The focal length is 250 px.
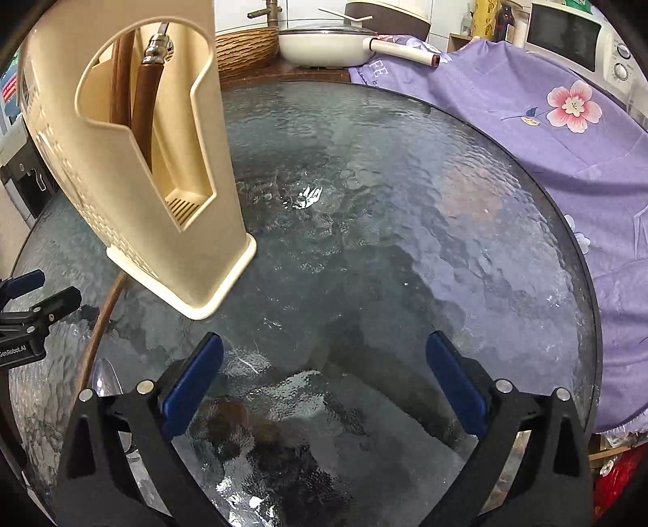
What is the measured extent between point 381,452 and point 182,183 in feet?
0.712

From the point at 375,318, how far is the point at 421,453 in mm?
75

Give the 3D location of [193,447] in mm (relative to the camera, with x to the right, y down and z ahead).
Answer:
(-63, 89, 83)

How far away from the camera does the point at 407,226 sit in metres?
0.168

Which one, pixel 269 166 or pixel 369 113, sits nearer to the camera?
pixel 269 166

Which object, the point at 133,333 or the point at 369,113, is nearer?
the point at 133,333

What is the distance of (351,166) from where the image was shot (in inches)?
8.41

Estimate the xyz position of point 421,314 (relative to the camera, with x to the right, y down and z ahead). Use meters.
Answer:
(0.053, 0.029, 0.128)

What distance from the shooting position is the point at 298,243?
15.8cm

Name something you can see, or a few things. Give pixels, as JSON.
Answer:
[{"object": "holder", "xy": [162, 162]}, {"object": "spoon", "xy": [106, 381]}]

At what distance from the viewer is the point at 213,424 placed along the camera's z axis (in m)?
0.092

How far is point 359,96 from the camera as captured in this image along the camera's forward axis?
1.189ft

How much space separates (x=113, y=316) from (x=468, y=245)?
0.835ft

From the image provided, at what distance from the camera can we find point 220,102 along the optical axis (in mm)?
85

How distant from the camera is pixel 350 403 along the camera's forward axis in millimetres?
101

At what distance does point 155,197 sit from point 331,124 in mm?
259

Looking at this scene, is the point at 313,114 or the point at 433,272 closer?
the point at 433,272

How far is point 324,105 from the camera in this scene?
327 millimetres
